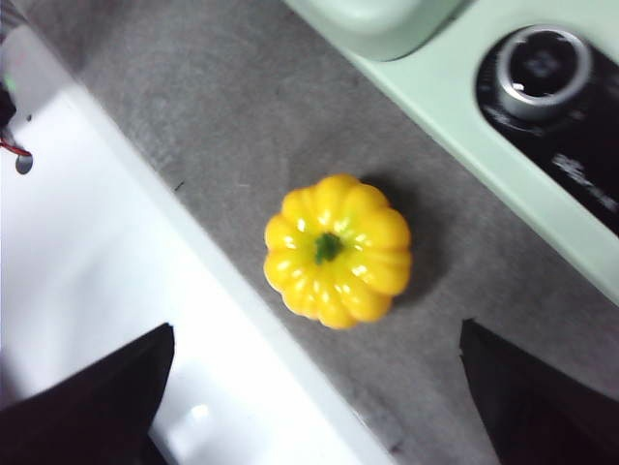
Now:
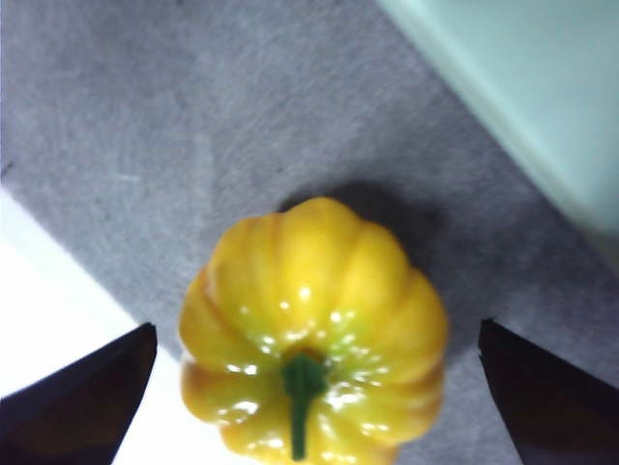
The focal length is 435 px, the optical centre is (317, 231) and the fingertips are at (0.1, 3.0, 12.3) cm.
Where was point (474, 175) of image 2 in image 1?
[434, 167]
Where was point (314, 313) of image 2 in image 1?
[329, 216]
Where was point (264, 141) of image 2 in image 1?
[317, 159]
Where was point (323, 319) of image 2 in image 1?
[334, 218]
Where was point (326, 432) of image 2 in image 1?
[336, 272]
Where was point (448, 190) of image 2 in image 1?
[419, 177]
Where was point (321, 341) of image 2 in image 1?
[333, 228]
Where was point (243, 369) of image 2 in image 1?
[295, 243]
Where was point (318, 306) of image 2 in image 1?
[331, 213]
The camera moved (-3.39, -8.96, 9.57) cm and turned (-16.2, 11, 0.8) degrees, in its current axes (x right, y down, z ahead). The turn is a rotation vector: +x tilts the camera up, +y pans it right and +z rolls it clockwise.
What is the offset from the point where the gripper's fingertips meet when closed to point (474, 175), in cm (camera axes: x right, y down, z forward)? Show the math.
Same point in image 1: (434, 167)
Lens distortion: small
With the camera's turn undone = (434, 167) rotated by (16.2, -11, -0.8) degrees = (352, 35)
Shift in y = 35 − 175 = -140 px
Pixels from centre = 35 − 231 = -196 px
Depth = (focal length × move down − pixels from centre × move ahead) ÷ shift = (435 × (-8.96) − (-196) × 9.57) ÷ (-140) = (-3897.6 − (-1875.72)) ÷ (-140) = -2021.88 ÷ (-140) = 14.4 cm
Right of the camera = (x − centre x) × depth ÷ focal length = (474 − 317) × 14.4 ÷ 435 = 5.2 cm
Down from the camera = (y − centre y) × depth ÷ focal length = (175 − 231) × 14.4 ÷ 435 = -1.9 cm
From the fingertips = (right, down, depth) − fingertips = (5.2, -1.9, 14.4) − (0.1, 3.0, 12.3) = (5.1, -4.9, 2.1) cm
Between the fingers? no
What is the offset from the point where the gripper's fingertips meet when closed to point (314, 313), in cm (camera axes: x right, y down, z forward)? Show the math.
Same point in image 1: (329, 216)
Lens distortion: small
With the camera's turn undone = (329, 216) rotated by (16.2, -11, -0.8) degrees = (242, 87)
Shift in y = 87 − 313 = -226 px
Pixels from centre = 87 − 231 = -144 px
Depth = (focal length × move down − pixels from centre × move ahead) ÷ shift = (435 × (-8.96) − (-144) × 9.57) ÷ (-226) = (-3897.6 − (-1378.08)) ÷ (-226) = -2519.52 ÷ (-226) = 11.1 cm
Right of the camera = (x − centre x) × depth ÷ focal length = (314 − 317) × 11.1 ÷ 435 = -0.1 cm
Down from the camera = (y − centre y) × depth ÷ focal length = (313 − 231) × 11.1 ÷ 435 = 2.1 cm
From the fingertips = (right, down, depth) − fingertips = (-0.1, 2.1, 11.1) − (0.1, 3.0, 12.3) = (-0.2, -0.9, -1.2) cm
Between the fingers? maybe
